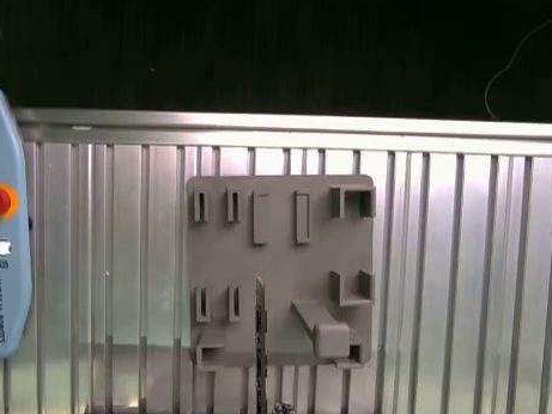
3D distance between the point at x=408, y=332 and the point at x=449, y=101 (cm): 98.8
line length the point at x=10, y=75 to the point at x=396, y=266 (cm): 117.4
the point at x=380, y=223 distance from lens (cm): 55.7
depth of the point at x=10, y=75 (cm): 124.1
